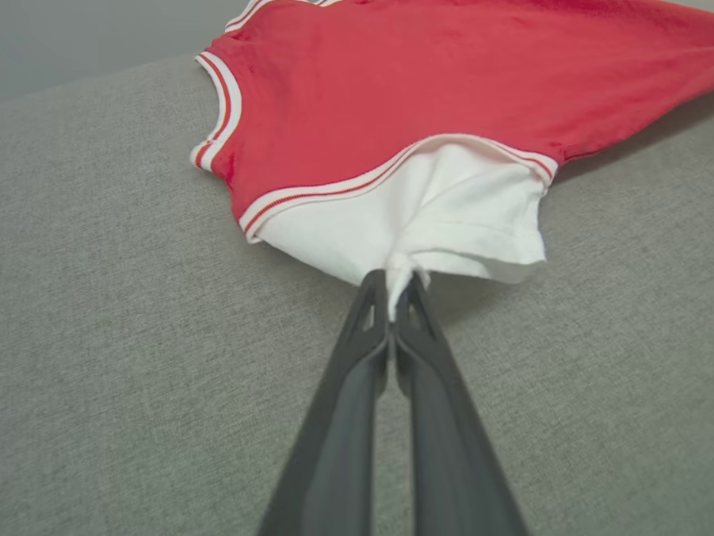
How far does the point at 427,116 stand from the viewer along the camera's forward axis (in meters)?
0.24

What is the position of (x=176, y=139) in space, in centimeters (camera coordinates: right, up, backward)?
(-11.7, 8.4, -25.0)

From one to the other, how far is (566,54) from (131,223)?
32.3 centimetres

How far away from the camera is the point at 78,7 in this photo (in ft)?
1.55

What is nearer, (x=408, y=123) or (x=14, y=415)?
(x=14, y=415)

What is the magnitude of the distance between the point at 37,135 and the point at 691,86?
0.44 m

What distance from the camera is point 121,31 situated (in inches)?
20.00

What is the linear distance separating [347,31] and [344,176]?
17.9 cm

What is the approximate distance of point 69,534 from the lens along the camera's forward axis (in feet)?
0.46

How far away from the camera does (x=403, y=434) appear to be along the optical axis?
0.498 ft

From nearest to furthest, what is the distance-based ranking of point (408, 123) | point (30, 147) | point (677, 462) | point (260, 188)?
point (677, 462) < point (260, 188) < point (408, 123) < point (30, 147)

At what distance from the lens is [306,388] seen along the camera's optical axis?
16.1 cm

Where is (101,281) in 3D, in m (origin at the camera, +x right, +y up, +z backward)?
(-0.125, -0.006, -0.192)

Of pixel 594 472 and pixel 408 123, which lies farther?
pixel 408 123

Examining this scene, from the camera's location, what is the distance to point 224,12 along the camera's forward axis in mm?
528

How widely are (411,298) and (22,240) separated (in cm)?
23.0

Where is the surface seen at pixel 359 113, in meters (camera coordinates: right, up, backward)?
(0.002, 0.101, -0.249)

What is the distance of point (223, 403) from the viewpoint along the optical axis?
159 millimetres

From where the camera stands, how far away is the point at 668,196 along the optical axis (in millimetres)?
202

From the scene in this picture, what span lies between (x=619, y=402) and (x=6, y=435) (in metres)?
0.25

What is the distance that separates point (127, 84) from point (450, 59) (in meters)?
0.26

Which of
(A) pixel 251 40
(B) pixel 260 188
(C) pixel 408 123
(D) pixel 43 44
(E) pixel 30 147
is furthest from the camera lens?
(D) pixel 43 44
